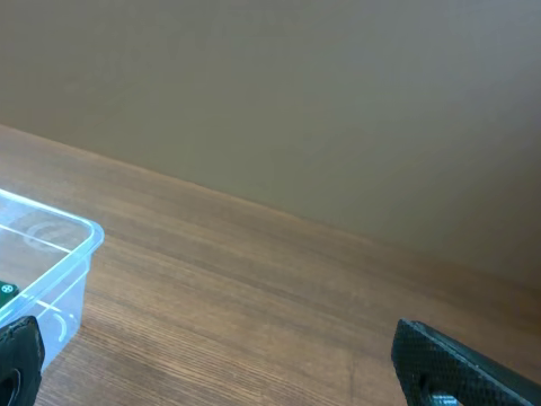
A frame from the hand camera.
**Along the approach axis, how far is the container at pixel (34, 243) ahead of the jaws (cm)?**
The fingertips would draw level with the container at pixel (34, 243) after a forward move of 20.6 cm.

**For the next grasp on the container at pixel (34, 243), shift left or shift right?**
Relative to the gripper, the container at pixel (34, 243) is on the left.

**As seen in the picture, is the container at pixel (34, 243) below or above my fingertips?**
In the picture, the container at pixel (34, 243) is above the fingertips.

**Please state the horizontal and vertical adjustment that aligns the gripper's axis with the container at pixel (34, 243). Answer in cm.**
The in-plane displacement from the gripper axis to the container at pixel (34, 243) amounts to 17.3 cm left and 9.6 cm down.

